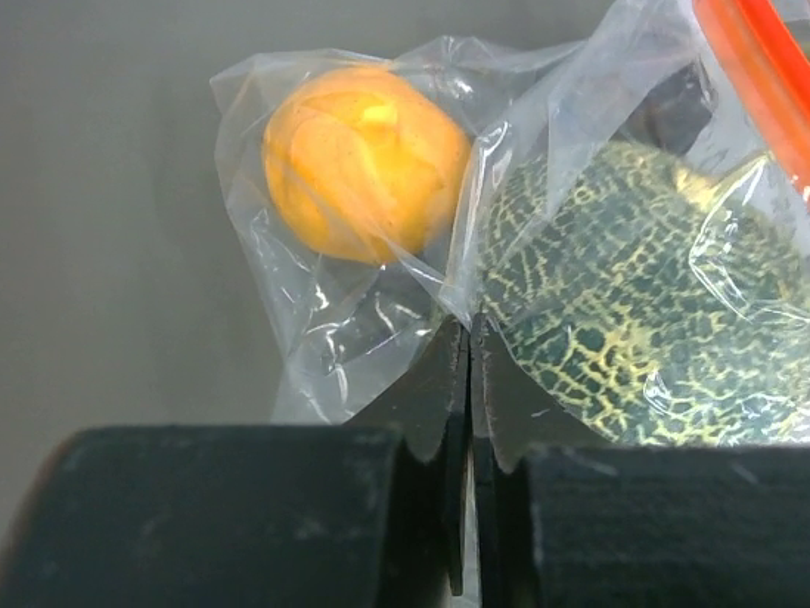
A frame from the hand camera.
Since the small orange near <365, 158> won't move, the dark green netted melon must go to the left in the image to meet it.
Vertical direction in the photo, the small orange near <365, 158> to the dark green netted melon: down.
